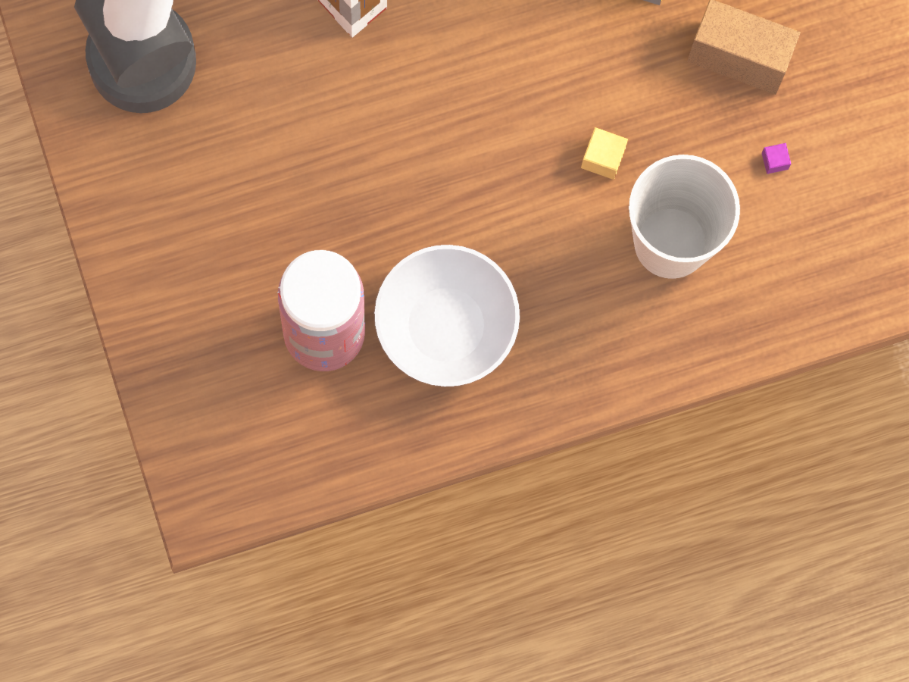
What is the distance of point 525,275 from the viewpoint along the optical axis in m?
2.269

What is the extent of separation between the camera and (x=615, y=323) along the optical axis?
2.262 metres

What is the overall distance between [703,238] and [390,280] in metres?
0.244

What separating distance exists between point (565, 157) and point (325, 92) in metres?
0.192

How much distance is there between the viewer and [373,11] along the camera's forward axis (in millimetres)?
2290

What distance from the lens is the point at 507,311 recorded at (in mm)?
2240

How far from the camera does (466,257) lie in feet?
7.352

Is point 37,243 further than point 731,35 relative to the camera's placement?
Yes

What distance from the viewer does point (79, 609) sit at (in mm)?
2821

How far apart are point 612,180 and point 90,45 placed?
412mm

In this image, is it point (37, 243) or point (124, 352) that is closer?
point (124, 352)

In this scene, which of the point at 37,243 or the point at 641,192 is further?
the point at 37,243

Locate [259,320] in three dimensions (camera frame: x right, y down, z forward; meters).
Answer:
(-0.148, -0.016, 2.256)

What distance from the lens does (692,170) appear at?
86.74 inches

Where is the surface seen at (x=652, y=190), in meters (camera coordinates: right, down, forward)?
(0.148, -0.113, 2.226)

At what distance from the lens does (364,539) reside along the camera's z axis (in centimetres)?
284.2

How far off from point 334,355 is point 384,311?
0.066 metres
